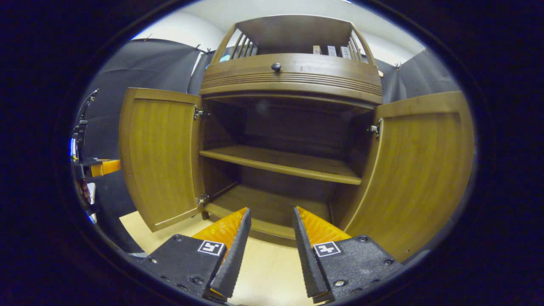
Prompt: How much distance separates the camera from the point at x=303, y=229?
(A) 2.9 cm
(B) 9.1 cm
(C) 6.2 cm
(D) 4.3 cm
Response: (B)

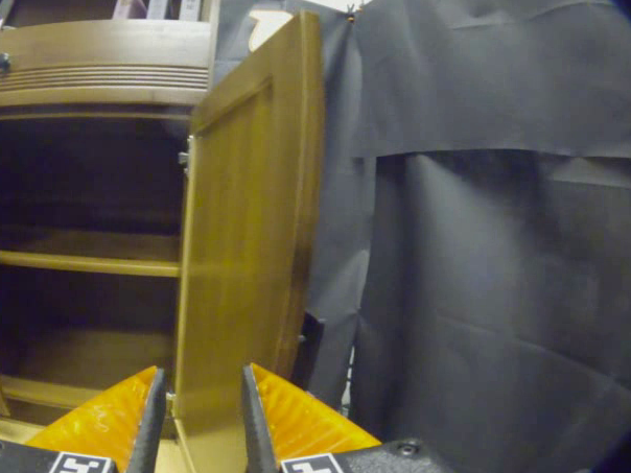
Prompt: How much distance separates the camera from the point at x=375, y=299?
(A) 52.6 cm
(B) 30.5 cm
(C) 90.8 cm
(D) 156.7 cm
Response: (C)

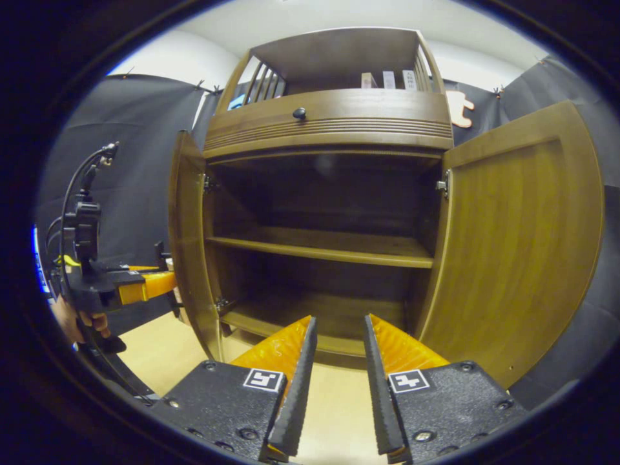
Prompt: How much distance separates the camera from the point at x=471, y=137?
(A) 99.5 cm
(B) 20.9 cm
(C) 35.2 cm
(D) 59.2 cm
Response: (D)

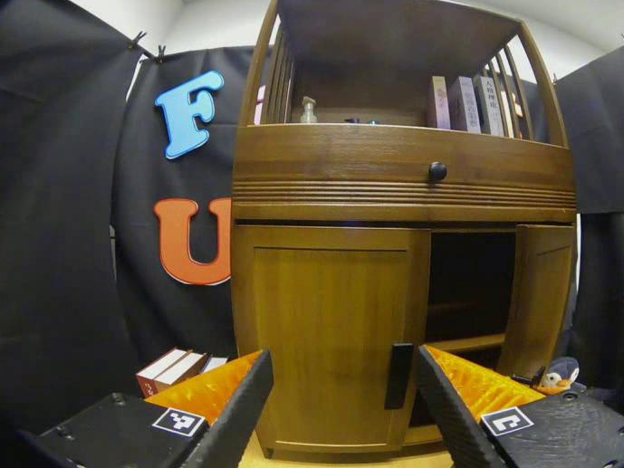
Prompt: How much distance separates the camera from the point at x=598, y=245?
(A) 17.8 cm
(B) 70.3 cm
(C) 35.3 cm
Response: (B)

